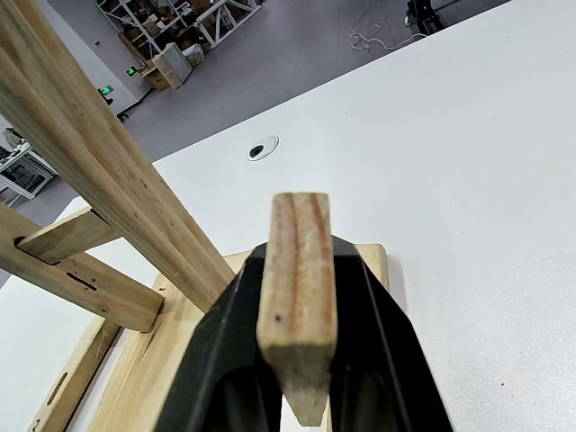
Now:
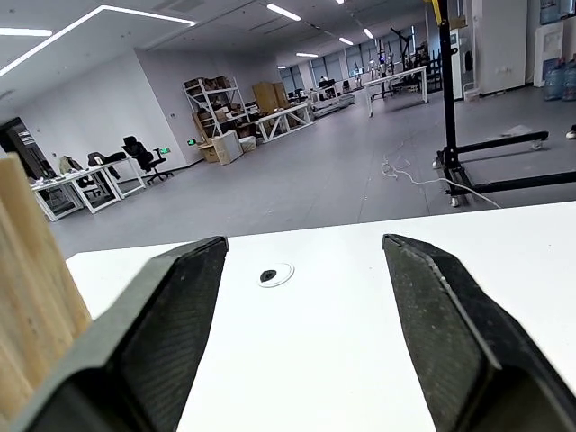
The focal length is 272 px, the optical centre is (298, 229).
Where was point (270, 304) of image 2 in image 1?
[265, 172]
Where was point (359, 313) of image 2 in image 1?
[343, 149]
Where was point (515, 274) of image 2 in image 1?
[477, 70]
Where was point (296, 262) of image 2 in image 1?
[279, 133]
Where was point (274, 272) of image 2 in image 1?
[260, 147]
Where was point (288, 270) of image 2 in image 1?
[273, 141]
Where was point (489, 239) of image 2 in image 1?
[453, 49]
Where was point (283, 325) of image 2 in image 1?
[281, 180]
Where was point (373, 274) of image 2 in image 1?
[350, 115]
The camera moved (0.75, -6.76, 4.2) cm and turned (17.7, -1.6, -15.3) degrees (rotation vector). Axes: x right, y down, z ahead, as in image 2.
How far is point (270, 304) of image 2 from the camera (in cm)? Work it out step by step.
In image 1: (265, 172)
Lens distortion: small
Without the rotation = (265, 172) rotated by (-17.7, 1.6, 15.3) degrees = (278, 250)
Disparity in y = 250 - 304 = -54 px
Pixels from centre = 250 - 229 = 21 px
Depth = (focal length * move down - pixels from centre * move ahead) / disparity = (272 * (-6.76) - 21 * 4.2) / (-54) = (-1838.72 - 88.2) / (-54) = -1926.92 / (-54) = 35.7 cm
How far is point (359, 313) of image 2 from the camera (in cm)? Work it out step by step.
In image 1: (343, 149)
Lens distortion: small
Without the rotation = (343, 149) rotated by (-17.7, 1.6, 15.3) degrees = (357, 249)
Disparity in y = 249 - 313 = -64 px
Pixels from centre = 249 - 229 = 20 px
Depth = (focal length * move down - pixels from centre * move ahead) / disparity = (272 * (-6.76) - 20 * 4.2) / (-64) = (-1838.72 - 84) / (-64) = -1922.72 / (-64) = 30.0 cm
